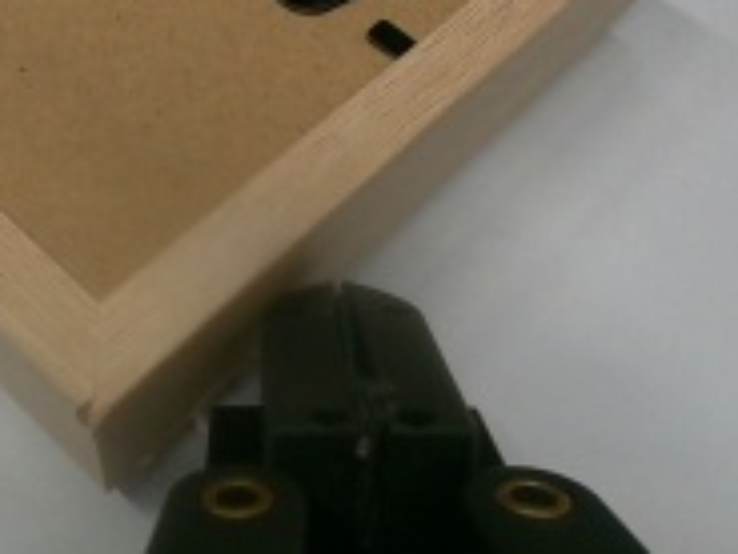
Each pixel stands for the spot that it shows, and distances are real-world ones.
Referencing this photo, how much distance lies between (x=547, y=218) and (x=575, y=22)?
0.028 m

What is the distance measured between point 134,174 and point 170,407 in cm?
2.8

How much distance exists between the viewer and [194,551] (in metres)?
0.060

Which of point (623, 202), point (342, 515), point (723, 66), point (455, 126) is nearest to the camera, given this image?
point (342, 515)

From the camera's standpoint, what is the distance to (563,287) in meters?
0.131

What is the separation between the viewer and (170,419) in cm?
9.4

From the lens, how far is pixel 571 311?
129 mm

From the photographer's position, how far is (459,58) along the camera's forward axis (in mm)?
108

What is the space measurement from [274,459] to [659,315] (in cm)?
7.8

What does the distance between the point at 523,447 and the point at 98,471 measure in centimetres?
5.5

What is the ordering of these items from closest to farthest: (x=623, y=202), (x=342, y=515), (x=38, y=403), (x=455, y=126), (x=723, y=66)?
(x=342, y=515) → (x=38, y=403) → (x=455, y=126) → (x=623, y=202) → (x=723, y=66)

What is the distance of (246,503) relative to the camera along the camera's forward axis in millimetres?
68

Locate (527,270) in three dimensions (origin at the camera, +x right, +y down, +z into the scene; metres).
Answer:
(0.022, -0.001, 0.131)

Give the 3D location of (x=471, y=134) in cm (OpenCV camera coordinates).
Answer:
(1.4, -2.0, 12.5)

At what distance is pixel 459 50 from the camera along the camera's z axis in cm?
10.8

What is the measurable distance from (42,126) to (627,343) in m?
0.084

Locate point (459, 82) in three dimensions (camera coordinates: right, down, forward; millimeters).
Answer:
(10, -23, 106)

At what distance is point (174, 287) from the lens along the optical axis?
0.087m

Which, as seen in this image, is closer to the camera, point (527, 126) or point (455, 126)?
point (455, 126)

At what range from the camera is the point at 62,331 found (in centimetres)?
8.1

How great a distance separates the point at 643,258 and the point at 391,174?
50 mm

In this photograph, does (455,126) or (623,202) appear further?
(623,202)

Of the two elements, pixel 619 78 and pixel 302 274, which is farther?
pixel 619 78
